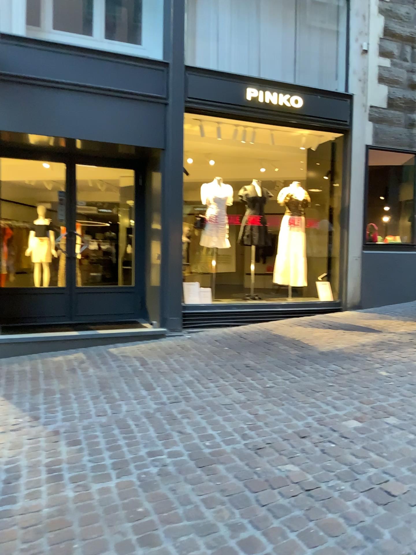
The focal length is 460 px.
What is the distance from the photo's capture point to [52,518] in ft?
6.35

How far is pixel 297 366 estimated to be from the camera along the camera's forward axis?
4047 mm

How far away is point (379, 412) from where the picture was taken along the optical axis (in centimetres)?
287

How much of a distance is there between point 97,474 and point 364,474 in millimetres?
1278

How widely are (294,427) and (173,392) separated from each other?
109 centimetres

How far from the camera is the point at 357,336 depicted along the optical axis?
495 centimetres

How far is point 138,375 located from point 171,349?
3.13 feet

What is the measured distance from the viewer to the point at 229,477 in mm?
2195

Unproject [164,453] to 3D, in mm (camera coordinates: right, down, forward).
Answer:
(-228, 976, 2480)

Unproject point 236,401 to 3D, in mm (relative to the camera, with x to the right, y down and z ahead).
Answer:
(205, 916, 3264)

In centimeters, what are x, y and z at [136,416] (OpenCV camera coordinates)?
(-47, 95, 305)

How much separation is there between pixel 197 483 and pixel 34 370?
2.60 m

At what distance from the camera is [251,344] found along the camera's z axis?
4965 millimetres

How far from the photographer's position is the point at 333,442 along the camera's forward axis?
2508 mm

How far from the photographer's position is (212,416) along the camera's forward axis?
299 centimetres

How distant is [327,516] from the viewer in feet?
6.06
